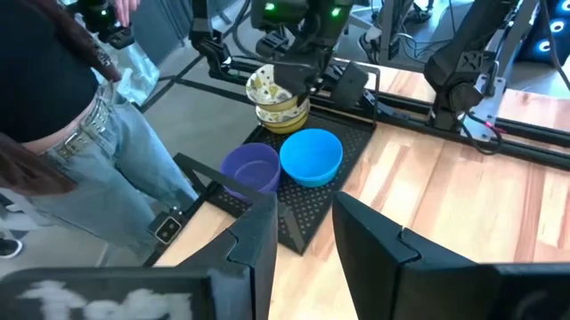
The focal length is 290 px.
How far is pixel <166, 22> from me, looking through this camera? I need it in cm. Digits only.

271.0

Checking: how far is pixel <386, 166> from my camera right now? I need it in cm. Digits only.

56.6

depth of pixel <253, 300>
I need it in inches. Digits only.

2.3

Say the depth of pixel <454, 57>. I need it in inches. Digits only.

18.3

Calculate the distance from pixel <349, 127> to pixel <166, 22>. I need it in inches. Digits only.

106.5

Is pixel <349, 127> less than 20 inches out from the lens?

no

